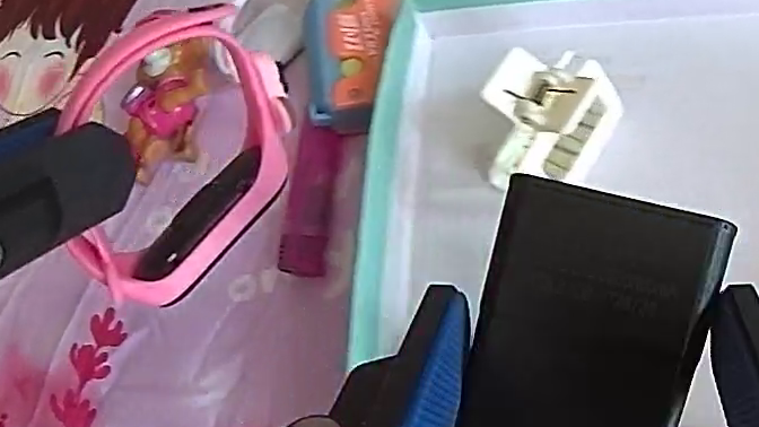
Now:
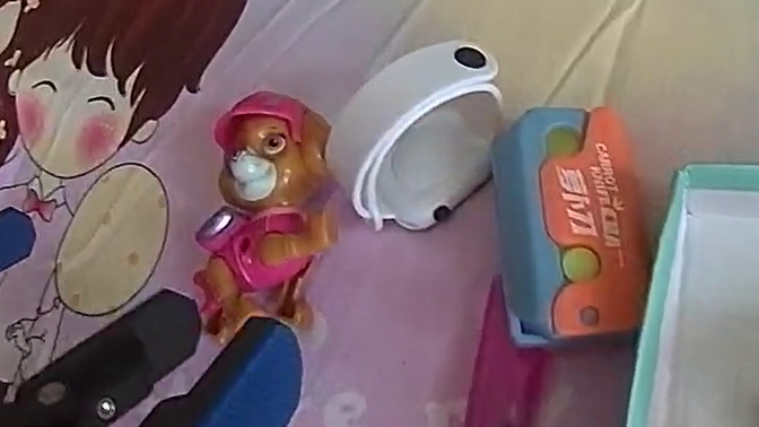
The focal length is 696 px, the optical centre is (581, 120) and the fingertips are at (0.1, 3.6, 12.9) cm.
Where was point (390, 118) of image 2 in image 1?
[233, 1]
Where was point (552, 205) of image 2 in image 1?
[334, 35]
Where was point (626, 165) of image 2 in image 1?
[386, 11]
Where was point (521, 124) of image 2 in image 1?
out of view
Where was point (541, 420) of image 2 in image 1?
[340, 183]
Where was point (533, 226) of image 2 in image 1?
[322, 50]
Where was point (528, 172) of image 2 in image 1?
[320, 20]
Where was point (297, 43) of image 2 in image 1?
out of view
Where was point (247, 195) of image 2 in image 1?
[152, 72]
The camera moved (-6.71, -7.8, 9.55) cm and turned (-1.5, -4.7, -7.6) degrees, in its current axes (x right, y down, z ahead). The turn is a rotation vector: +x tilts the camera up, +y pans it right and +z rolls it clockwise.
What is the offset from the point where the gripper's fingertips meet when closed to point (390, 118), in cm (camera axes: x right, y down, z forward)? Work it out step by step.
Same point in image 1: (233, 1)
Lens distortion: too large to triangulate
Estimated depth ≈ 18.7 cm
Right of the camera ≈ -5.3 cm
Down from the camera ≈ -0.1 cm
From the fingertips = (right, down, depth) - fingertips = (-5.3, -0.1, 18.7) - (0.1, 3.6, 12.9) = (-5.4, -3.7, 5.8) cm
Is that point where the fingertips would close? no
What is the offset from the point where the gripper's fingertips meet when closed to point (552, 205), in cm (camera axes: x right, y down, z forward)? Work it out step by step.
Same point in image 1: (334, 35)
Lens distortion: small
Without the rotation = (334, 35) rotated by (1.5, 4.7, 7.6) degrees = (410, -9)
Disparity in y = -9 - 205 = -214 px
Pixels from centre = -9 - 120 = -129 px
Depth = (focal length × move down - pixels from centre × move ahead) / disparity = (696 × (-7.8) - (-129) × 9.55) / (-214) = (-5428.8 - (-1231.95)) / (-214) = -4196.85 / (-214) = 19.6 cm
Right of the camera = (x - centre x) × depth / focal length = (552 - 581) × 19.6 / 696 = -0.8 cm
Down from the camera = (y - centre y) × depth / focal length = (205 - 120) × 19.6 / 696 = 2.4 cm
From the fingertips = (right, down, depth) - fingertips = (-0.8, 2.4, 19.6) - (0.1, 3.6, 12.9) = (-0.9, -1.2, 6.7) cm
Is that point where the fingertips would close? no
